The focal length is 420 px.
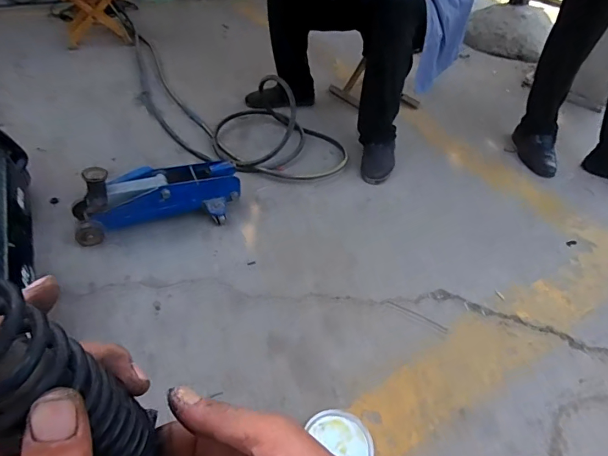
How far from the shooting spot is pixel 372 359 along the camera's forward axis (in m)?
0.881

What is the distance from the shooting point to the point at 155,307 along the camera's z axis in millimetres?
912

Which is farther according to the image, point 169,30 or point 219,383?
point 169,30

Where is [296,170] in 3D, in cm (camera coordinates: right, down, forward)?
(-2.5, -18.2, 132.9)

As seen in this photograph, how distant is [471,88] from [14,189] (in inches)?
73.97

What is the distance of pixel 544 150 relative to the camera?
56.51 inches

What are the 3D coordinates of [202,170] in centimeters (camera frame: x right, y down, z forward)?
(-26.4, -15.1, 110.6)

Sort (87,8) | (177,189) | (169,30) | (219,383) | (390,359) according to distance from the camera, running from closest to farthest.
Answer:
(219,383)
(390,359)
(177,189)
(87,8)
(169,30)

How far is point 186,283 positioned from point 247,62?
1.378m

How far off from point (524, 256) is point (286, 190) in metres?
0.686

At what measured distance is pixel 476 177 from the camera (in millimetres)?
1392

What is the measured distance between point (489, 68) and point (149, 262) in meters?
1.934

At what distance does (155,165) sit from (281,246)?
1.604 feet

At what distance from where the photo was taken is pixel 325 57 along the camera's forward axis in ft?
6.351

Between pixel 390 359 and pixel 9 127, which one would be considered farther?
pixel 9 127

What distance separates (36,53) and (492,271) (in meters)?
1.804

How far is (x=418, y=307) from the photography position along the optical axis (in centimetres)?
98.1

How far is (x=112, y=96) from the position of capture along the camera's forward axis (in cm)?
154.2

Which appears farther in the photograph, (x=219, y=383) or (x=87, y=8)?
(x=87, y=8)

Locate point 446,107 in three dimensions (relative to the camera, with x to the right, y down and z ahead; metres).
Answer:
(0.608, -0.512, 1.807)

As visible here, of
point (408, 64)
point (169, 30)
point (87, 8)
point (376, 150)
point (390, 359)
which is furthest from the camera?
point (169, 30)

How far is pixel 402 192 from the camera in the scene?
128.3cm

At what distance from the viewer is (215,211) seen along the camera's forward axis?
3.598 ft
